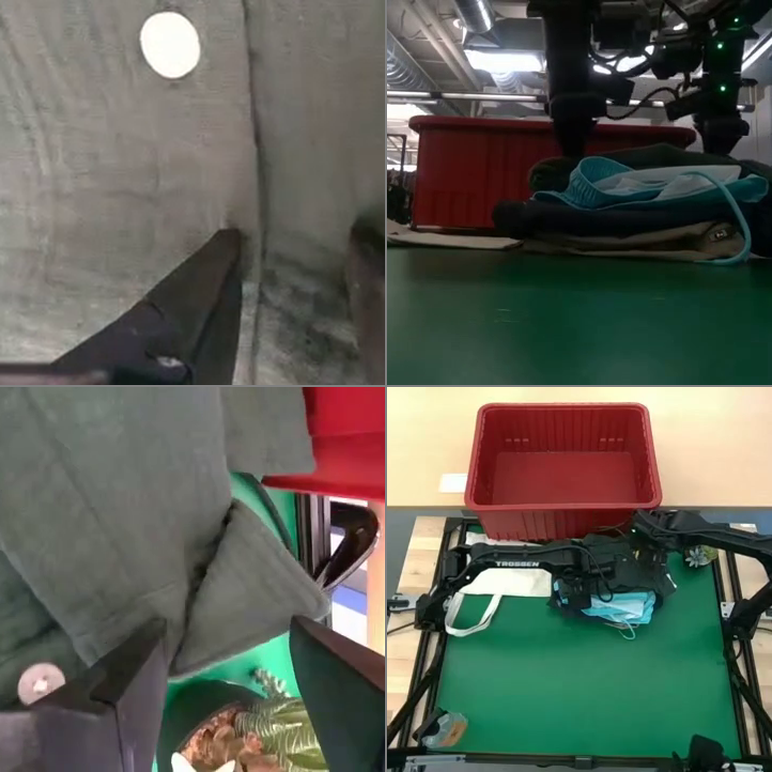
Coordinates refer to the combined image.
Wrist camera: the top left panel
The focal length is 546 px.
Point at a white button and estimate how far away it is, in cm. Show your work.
Location: (170, 44)
Opposite edges: (170, 12), (170, 78)
Size in pixels = 78 - 12 = 66 px
Physical size ≈ 1.3 cm
Depth = focal length × physical size / size in pixels = 546 × 1.3 / 66 = 10.8 cm
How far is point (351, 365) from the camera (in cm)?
11.4
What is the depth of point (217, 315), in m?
0.075
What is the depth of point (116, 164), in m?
0.129
